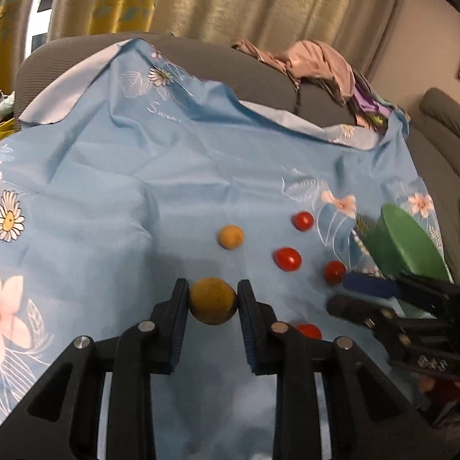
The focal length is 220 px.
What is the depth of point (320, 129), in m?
0.519
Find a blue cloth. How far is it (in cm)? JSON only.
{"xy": [109, 212], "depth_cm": 18.3}
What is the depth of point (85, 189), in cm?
20.2
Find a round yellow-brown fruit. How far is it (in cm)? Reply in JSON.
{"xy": [212, 302], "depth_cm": 10.4}
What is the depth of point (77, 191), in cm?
20.1
